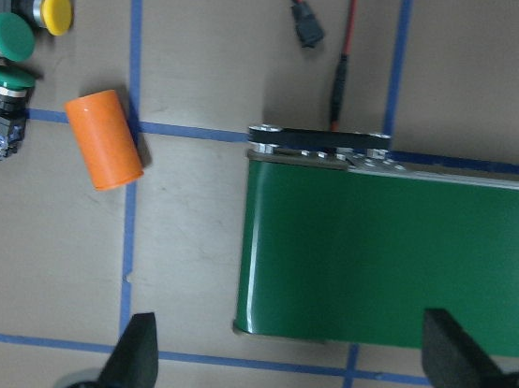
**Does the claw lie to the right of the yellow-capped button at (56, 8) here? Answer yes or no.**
yes

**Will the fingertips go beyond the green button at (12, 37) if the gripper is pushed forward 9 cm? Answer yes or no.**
no

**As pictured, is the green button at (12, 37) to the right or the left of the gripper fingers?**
left

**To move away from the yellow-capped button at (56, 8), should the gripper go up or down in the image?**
down

